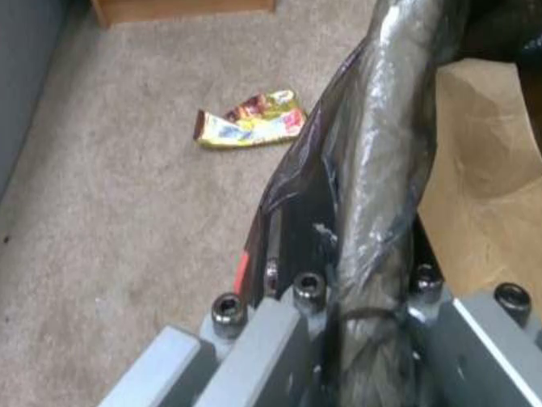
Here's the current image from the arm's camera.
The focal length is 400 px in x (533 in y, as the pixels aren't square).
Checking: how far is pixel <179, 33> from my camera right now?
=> 86.5 centimeters.
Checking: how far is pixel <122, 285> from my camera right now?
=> 59.4 centimeters.
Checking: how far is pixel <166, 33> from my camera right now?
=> 87.1 centimeters.
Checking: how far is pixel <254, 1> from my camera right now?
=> 85.9 centimeters.
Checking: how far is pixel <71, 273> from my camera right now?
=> 61.4 centimeters.
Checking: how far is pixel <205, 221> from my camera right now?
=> 62.6 centimeters.
